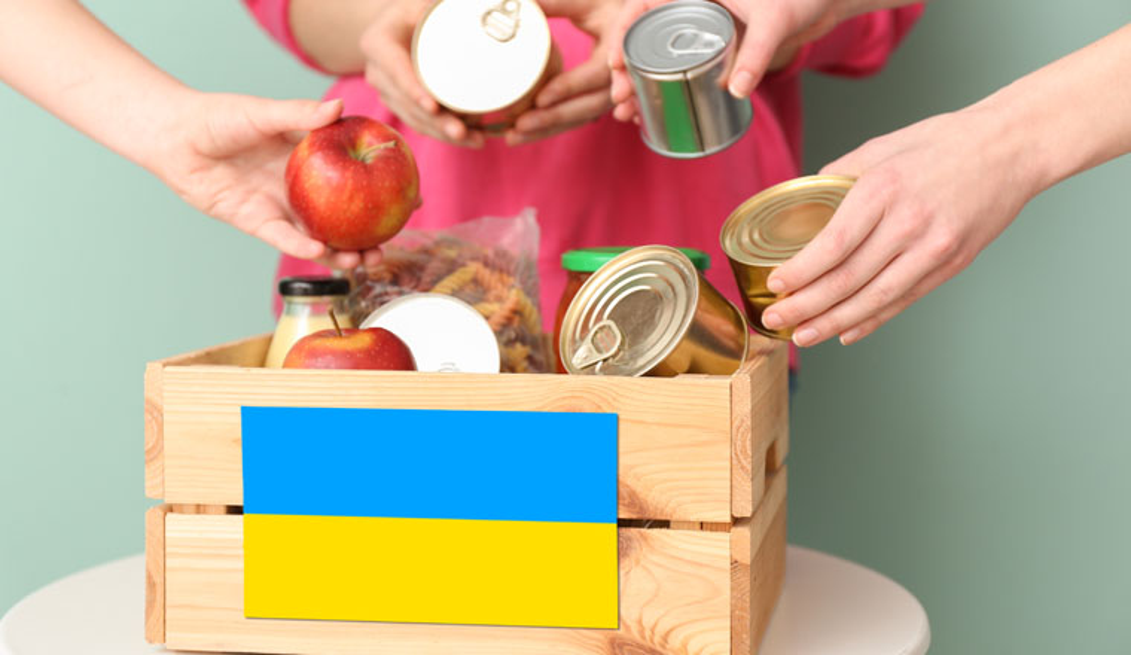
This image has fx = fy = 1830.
how long the white can lid at (439, 332) in real life Answer: Based on the photo, the length of the white can lid at (439, 332) is estimated at 76 mm.
Ignore everything else; how wide is the glass jar at (587, 268)? Answer: The span of the glass jar at (587, 268) from edge to edge is 87 mm.
For a two-finger grasp, how wide is the canned food tin at (652, 320)? Answer: A grasp on the canned food tin at (652, 320) requires a jaw opening of about 69 mm.
will need to grip the plastic bag of food, how wide is it Answer: A gripper closing on the plastic bag of food needs an opening of about 112 mm.
What depth does the camera see the glass jar at (587, 268) at? Answer: In this image, the depth of the glass jar at (587, 268) is roughly 1048 mm.
